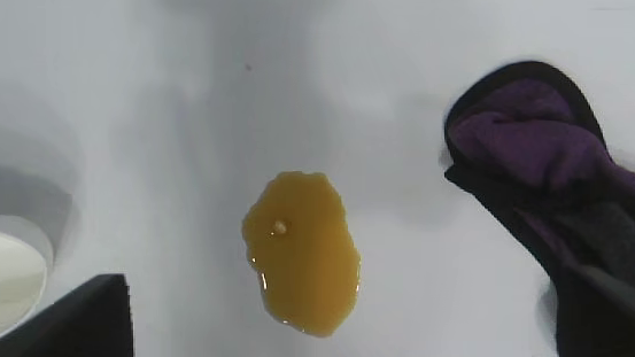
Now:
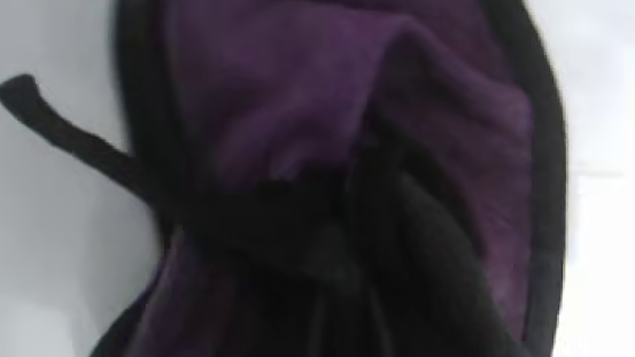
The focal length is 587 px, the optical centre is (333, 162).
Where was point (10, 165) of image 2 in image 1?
[158, 237]
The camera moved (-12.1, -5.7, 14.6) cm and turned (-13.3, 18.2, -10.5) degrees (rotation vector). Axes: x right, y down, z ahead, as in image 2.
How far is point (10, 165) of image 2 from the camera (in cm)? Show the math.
Same point in image 1: (158, 237)
Lens distortion: small
With the camera's turn undone = (158, 237) rotated by (13.3, -18.2, 10.5) degrees = (-76, 42)
Shift in y = 42 - 165 = -123 px
Pixels from centre = 42 - 162 = -120 px
Depth = (focal length · move down - pixels from centre · move ahead) / shift = (587 · (-5.7) - (-120) · 14.6) / (-123) = (-3345.9 - (-1752)) / (-123) = -1593.9 / (-123) = 13.0 cm
